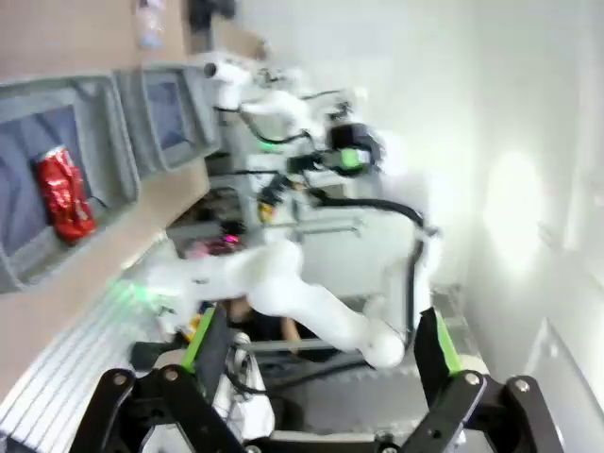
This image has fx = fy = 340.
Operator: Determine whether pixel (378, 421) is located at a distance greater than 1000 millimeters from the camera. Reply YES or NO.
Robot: YES
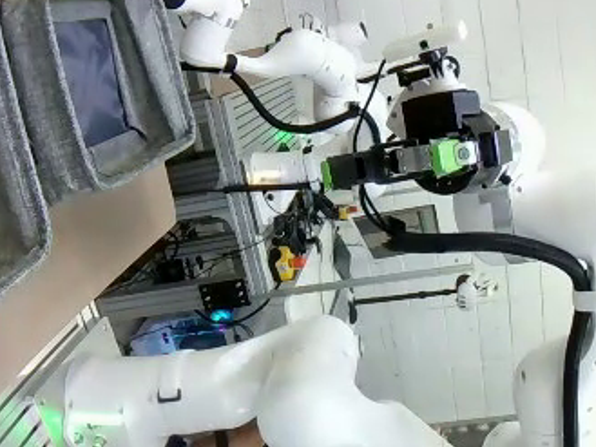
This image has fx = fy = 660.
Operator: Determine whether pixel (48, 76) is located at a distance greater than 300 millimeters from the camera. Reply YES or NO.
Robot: YES
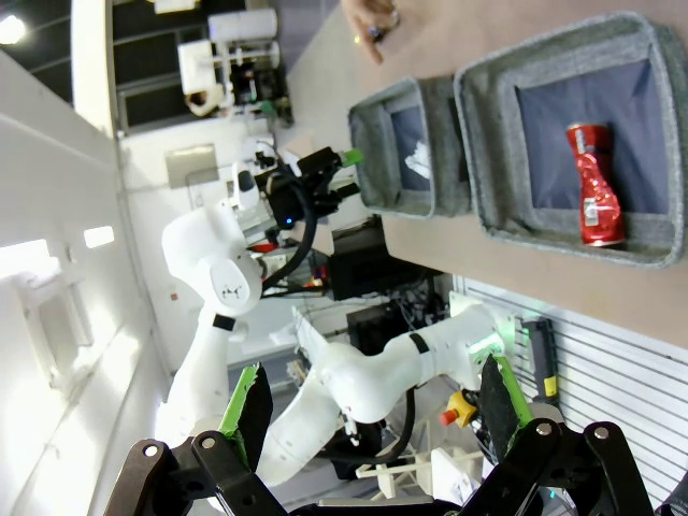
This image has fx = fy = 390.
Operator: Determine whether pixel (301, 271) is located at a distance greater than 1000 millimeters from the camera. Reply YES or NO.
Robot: YES
